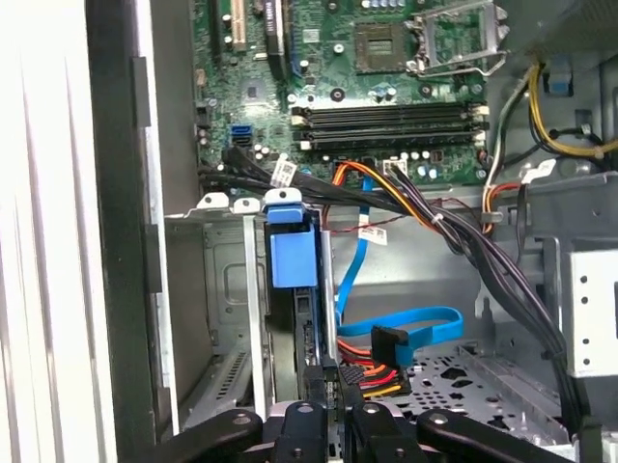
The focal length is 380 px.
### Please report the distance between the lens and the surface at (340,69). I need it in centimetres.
Approx. 32.4 centimetres.

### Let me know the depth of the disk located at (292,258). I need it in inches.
Approx. 7.3 inches.

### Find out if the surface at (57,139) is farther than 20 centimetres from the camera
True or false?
True.

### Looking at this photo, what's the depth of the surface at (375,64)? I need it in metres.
Approx. 0.323 metres.

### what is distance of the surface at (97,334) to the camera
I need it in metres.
Approx. 0.350 metres.

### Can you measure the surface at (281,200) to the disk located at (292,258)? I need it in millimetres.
Approx. 29 millimetres.

